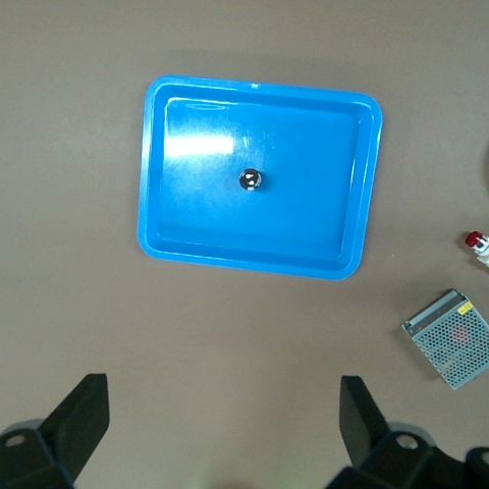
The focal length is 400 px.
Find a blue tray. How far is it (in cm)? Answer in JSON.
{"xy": [155, 163], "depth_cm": 58.6}
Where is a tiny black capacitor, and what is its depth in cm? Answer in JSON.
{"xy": [252, 180], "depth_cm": 54.4}
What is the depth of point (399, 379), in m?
0.637
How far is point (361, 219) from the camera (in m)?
0.566
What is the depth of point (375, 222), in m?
0.594
